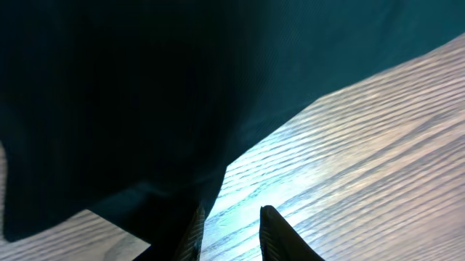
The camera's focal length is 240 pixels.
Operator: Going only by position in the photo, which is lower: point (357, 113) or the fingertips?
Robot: In the photo, the fingertips appear lower than point (357, 113).
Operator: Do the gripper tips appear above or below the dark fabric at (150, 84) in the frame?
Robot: In the frame, the gripper tips are below the dark fabric at (150, 84).
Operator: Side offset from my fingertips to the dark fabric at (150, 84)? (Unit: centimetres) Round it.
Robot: Maybe 3 cm to the left.
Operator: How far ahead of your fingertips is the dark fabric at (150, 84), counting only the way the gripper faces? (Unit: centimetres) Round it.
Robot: Something like 2 cm.
